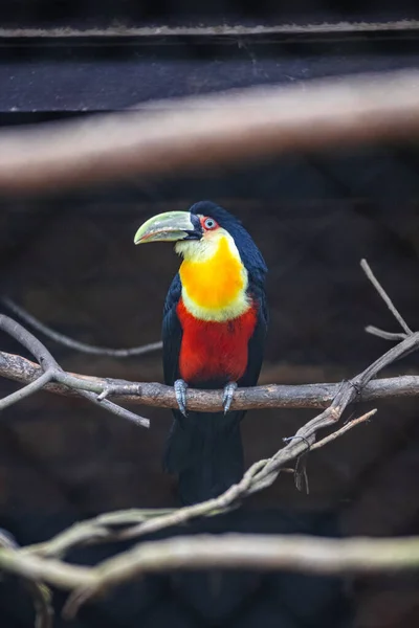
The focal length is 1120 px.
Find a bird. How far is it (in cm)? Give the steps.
Location: (210, 339)
Endpoints: (207, 498), (210, 201)
Span in the image = √((210 - 207)² + (498 - 201)²) = 297 px
Actual span ≈ 34.5 cm
Distance = focal length × actual span / span in the image = 1120 × 34.5 / 297 = 130.1 cm
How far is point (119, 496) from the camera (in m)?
1.501
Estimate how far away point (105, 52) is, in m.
1.212
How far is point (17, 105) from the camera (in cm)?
115.9
